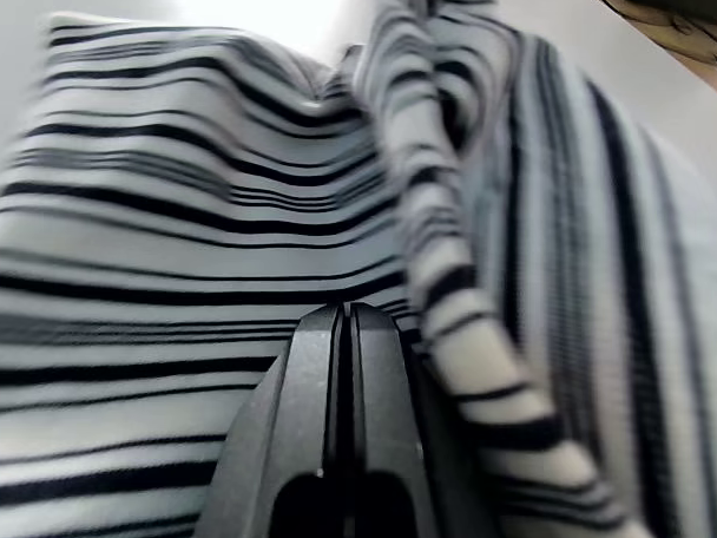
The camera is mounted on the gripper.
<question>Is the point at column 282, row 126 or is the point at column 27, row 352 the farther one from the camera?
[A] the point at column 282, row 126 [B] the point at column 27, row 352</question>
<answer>[A] the point at column 282, row 126</answer>
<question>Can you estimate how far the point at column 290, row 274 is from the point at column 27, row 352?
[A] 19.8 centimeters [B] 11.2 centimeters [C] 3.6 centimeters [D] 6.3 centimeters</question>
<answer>[D] 6.3 centimeters</answer>
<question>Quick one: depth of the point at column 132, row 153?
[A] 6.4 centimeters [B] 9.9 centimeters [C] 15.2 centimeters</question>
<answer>[B] 9.9 centimeters</answer>
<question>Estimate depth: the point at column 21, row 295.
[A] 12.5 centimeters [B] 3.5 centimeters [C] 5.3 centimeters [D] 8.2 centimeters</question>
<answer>[D] 8.2 centimeters</answer>
